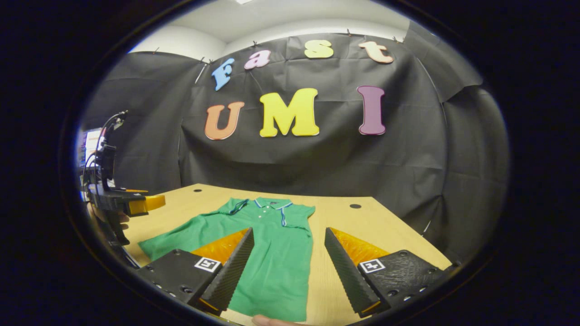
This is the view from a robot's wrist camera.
Q1. What distance is pixel (358,165) from the camera at? Measure in cm. Number only.
A1. 68.8

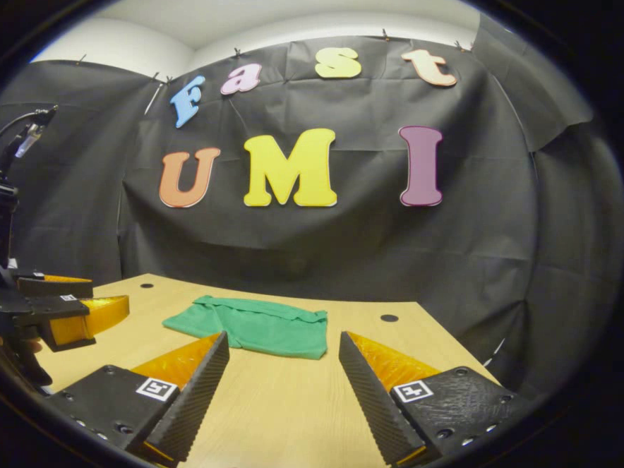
Q2. What distance is pixel (235,142) from the camera at? Measure in cm. Number only.
A2. 82.8

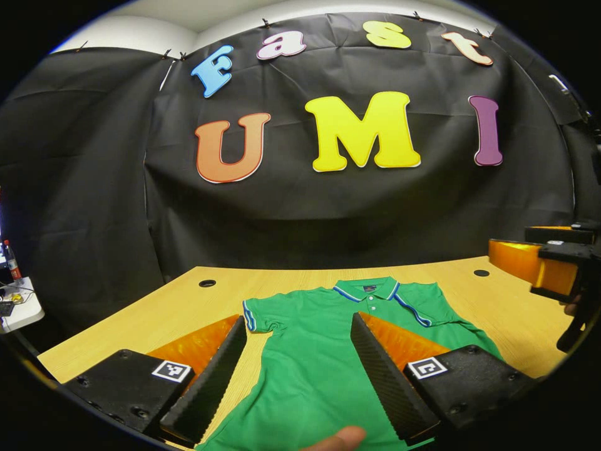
Q3. What distance is pixel (138,265) from the camera at? Measure in cm. Number only.
A3. 64.3

